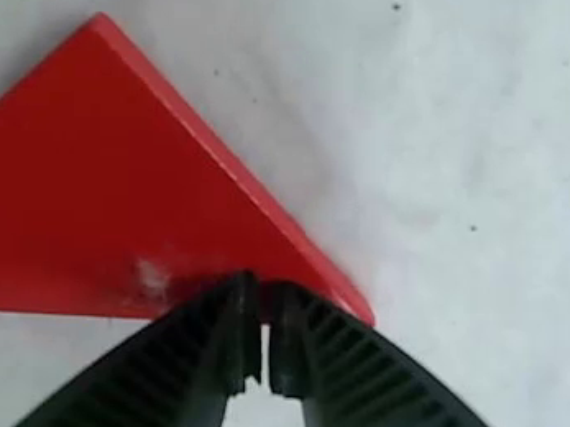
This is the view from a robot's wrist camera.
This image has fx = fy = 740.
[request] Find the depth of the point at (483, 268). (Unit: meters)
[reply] ~0.134 meters
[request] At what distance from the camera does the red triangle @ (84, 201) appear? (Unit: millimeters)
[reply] ~120 millimeters
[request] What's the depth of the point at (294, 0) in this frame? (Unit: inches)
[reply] ~4.5 inches
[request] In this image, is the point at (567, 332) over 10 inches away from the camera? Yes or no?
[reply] No
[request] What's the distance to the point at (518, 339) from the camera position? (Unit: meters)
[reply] ~0.139 meters
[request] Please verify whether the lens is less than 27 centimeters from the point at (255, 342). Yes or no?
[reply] Yes
